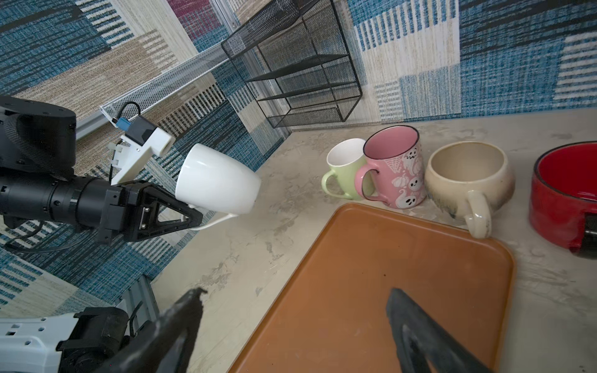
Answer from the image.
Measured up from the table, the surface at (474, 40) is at 13 centimeters.
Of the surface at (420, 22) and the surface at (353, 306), the surface at (353, 306) is lower.
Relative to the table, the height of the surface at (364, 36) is 21 centimeters.
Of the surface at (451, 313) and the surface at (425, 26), the surface at (451, 313) is lower.
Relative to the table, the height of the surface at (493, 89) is 3 centimeters.
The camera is 32 centimeters above the table.
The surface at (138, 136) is 31 centimeters above the table.
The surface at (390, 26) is 21 centimeters above the table.
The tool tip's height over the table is 24 centimeters.
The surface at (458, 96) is 3 centimeters above the table.
